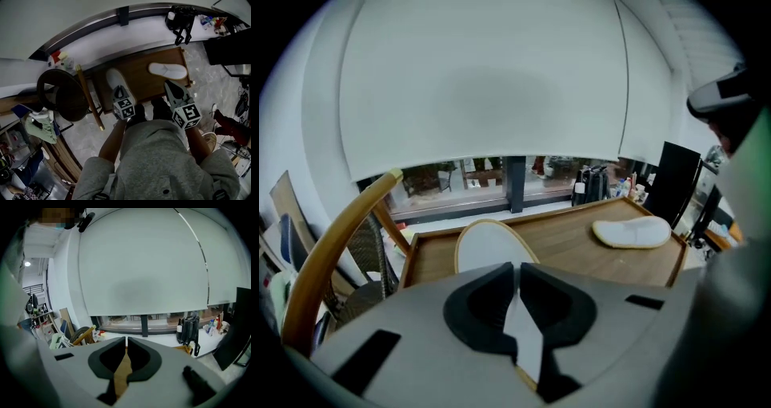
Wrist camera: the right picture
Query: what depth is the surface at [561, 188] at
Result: The depth is 103.1 centimeters.
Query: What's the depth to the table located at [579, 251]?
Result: 20.7 centimeters from the camera.
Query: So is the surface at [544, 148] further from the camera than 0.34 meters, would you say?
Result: yep
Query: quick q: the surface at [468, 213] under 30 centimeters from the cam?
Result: nope
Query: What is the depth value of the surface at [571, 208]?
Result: The surface at [571, 208] sits about 30.1 centimeters away.
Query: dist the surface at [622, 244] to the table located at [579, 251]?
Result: The distance is about 11.0 centimeters.
